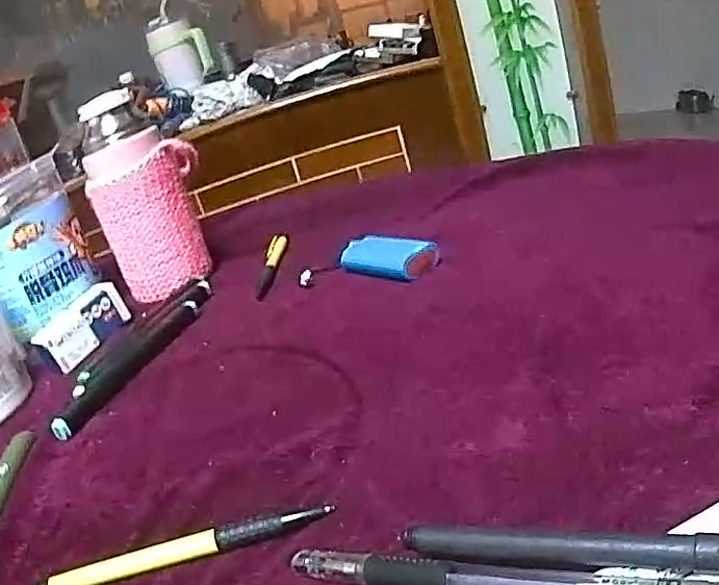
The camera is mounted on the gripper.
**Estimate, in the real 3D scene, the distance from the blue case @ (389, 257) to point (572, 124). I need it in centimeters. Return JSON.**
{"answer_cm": 101.7}

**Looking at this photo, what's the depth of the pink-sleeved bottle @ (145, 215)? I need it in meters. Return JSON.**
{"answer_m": 0.501}

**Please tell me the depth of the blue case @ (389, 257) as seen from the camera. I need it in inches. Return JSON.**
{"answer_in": 16.8}

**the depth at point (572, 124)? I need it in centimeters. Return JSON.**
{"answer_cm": 128.5}

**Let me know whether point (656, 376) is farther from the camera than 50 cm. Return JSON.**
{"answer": false}

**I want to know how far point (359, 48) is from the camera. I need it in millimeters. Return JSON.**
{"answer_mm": 1179}

